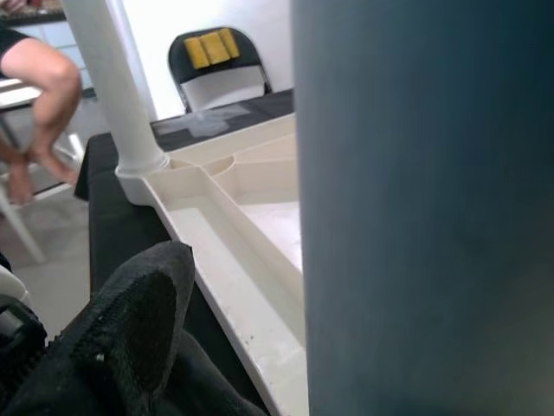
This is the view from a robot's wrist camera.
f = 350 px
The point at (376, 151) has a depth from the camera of 6 cm.
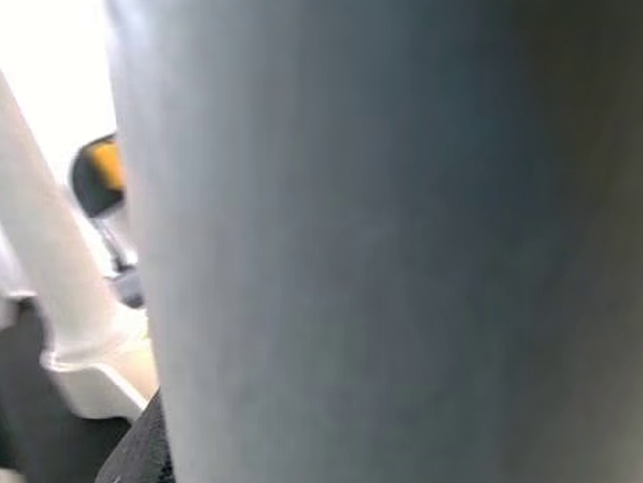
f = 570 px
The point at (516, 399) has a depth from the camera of 5 cm.
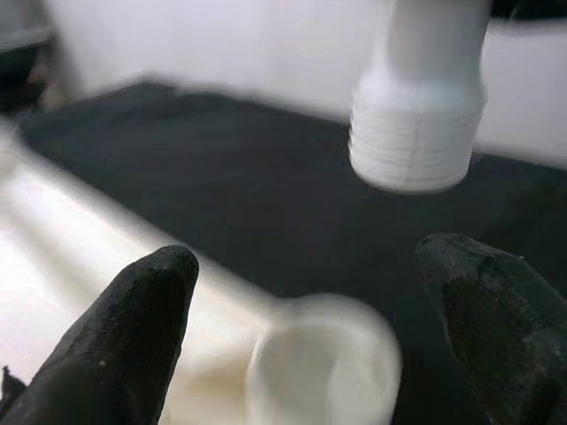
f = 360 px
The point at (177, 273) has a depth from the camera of 9 cm.
